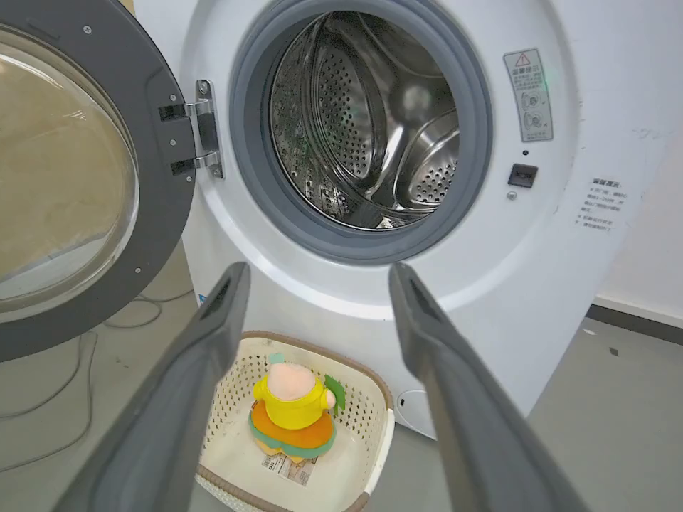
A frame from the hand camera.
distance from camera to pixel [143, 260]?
0.480 metres.
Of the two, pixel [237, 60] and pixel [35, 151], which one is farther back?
Pixel [237, 60].
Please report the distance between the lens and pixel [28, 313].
0.372 metres.
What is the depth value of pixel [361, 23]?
0.658 metres.
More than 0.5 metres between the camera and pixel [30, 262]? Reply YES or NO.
NO.
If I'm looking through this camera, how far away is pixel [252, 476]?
0.546 metres.
